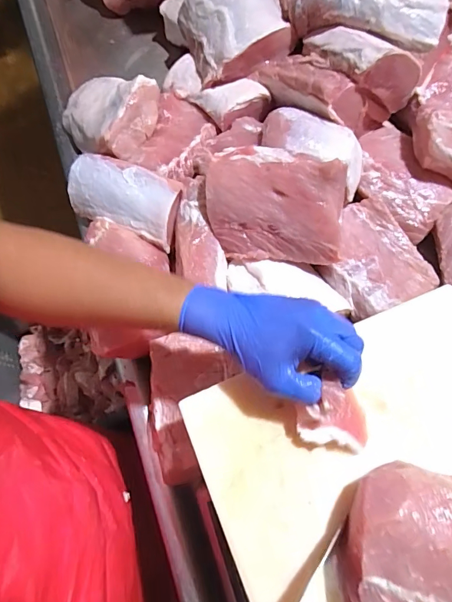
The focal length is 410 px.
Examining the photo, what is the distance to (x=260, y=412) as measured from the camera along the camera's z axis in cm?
39.2

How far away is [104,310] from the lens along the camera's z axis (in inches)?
14.38

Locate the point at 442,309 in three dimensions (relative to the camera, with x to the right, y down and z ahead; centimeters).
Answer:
(22.3, 0.8, 41.9)

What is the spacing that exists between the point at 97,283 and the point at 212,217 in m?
0.193

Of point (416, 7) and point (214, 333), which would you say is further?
point (416, 7)

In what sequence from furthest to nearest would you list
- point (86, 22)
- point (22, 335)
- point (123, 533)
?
point (22, 335)
point (86, 22)
point (123, 533)

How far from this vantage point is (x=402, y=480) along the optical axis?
1.090ft

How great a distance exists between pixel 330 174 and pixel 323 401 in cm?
25.3

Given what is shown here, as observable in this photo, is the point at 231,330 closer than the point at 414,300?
Yes

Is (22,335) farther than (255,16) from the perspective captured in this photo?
Yes

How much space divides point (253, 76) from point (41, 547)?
0.589 m

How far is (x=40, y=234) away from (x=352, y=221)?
36.9cm

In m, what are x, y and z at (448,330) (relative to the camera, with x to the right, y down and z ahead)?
(0.229, 0.029, 0.419)

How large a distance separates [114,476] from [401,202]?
51.2 centimetres

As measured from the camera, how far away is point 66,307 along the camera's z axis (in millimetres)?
359

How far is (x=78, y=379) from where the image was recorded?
0.942 meters

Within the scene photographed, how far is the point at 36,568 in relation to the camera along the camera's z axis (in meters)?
0.285

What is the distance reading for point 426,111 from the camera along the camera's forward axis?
520 millimetres

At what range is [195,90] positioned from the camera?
1.902 feet

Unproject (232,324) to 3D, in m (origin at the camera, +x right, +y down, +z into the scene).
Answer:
(0.006, 0.019, 0.358)

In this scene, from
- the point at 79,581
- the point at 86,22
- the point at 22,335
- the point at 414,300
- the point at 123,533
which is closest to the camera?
the point at 79,581

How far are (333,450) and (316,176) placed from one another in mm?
286

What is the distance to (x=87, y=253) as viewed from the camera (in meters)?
0.365
